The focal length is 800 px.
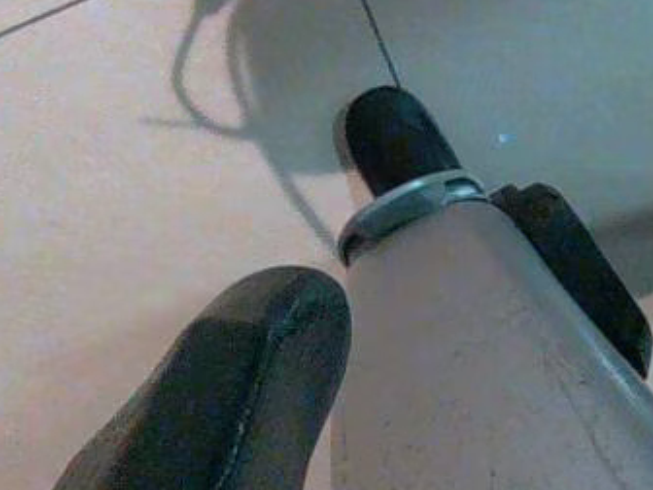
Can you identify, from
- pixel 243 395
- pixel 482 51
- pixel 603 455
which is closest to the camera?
pixel 243 395

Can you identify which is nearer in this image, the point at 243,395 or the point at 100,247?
the point at 243,395

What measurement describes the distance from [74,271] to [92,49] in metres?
0.172

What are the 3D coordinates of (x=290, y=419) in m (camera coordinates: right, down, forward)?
(-0.003, 0.018, 0.083)

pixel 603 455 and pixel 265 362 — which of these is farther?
pixel 603 455

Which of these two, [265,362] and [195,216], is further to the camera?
[195,216]

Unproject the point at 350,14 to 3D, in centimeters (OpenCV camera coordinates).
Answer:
(1.9, -16.9, 57.8)

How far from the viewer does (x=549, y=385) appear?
0.477ft

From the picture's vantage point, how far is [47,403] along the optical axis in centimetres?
68.7

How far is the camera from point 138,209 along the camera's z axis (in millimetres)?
633

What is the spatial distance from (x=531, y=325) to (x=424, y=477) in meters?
0.046

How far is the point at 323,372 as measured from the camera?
99 millimetres

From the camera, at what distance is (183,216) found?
631 millimetres

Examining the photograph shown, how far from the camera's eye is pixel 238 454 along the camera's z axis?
2.65 inches

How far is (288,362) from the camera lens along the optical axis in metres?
0.082

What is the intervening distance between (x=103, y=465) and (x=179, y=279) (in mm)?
584

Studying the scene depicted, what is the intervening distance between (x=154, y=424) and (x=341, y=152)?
54.3 cm

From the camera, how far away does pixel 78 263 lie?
0.650m

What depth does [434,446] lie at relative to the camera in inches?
5.63

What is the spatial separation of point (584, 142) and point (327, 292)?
0.528 meters

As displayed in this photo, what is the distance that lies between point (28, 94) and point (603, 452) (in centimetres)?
57.8

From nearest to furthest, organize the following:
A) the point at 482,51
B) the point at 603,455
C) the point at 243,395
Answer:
the point at 243,395 → the point at 603,455 → the point at 482,51

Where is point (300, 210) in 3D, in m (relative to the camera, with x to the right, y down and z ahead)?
(-0.019, -0.026, 0.621)
